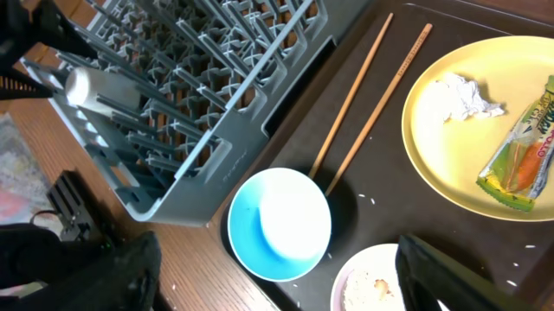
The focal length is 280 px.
To open up the sideways distance to the green-and-orange wrapper, should the arm shift left or right as seen by the wrist camera?

left

To blur out the green-and-orange wrapper for privacy, which half of the image can stay sharp, left or right?

left

